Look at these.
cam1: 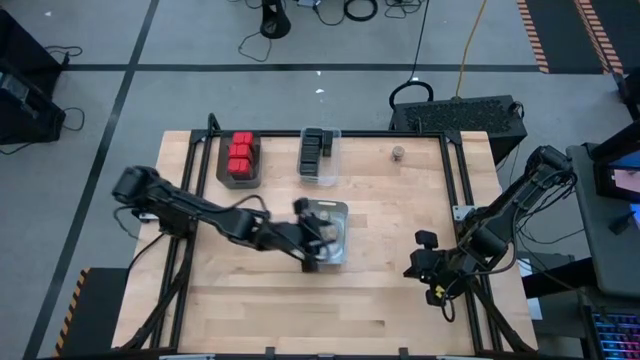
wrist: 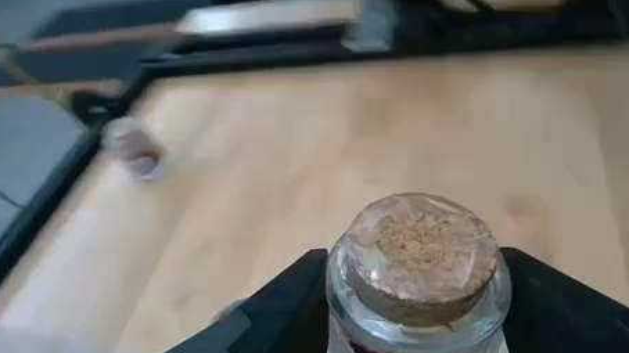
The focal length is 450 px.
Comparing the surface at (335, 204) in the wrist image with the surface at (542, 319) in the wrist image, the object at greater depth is the surface at (335, 204) in the wrist image.
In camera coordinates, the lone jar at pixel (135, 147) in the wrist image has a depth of 18.8 in.
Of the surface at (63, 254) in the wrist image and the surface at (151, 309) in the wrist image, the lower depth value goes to the surface at (151, 309) in the wrist image.
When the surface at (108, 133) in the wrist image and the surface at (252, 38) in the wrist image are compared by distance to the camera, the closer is the surface at (108, 133) in the wrist image.
